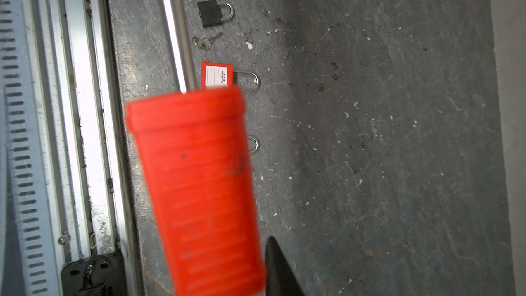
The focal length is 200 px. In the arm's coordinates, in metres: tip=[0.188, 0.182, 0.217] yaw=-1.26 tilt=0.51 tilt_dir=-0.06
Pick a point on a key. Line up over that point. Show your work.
Key: pixel (206, 42)
Where the gripper would land: (216, 169)
Error right in the picture: about -0.015 m
Error up in the picture: about 0.179 m
Picture right, in the arm's axes = (cos(yaw), sin(yaw)) = (cos(-1.26), sin(-1.26)) = (0.306, -0.952)
Picture up, in the arm's axes = (-sin(yaw), cos(yaw)) = (0.952, 0.306)
Move = error right * picture right + error up * picture up = -0.015 * (0.306, -0.952) + 0.179 * (0.952, 0.306) = (0.166, 0.069) m
Goal = tip + move = (0.188, 0.182) + (0.166, 0.069) = (0.354, 0.251) m
Length of the move = sqrt(0.166^2 + 0.069^2) = 0.180 m
Lined up before the move (within 0.02 m)? 0.180 >= 0.02, so no
